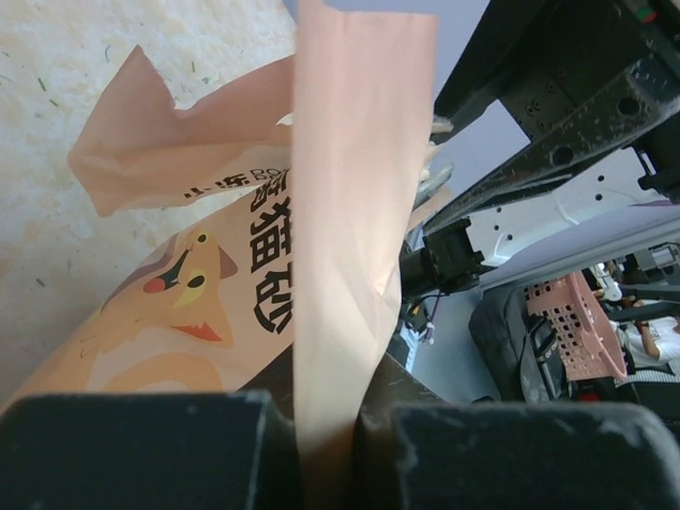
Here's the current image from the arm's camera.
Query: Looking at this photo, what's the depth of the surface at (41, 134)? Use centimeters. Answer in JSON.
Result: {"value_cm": 33.2}
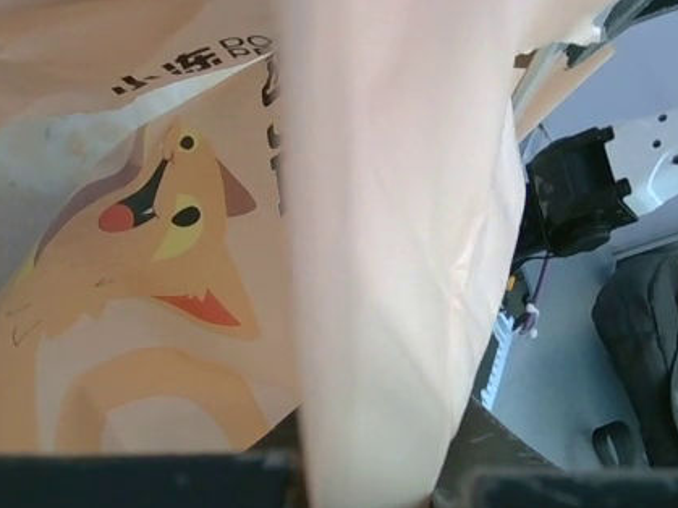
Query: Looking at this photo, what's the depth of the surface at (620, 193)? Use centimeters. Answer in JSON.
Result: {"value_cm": 51.6}
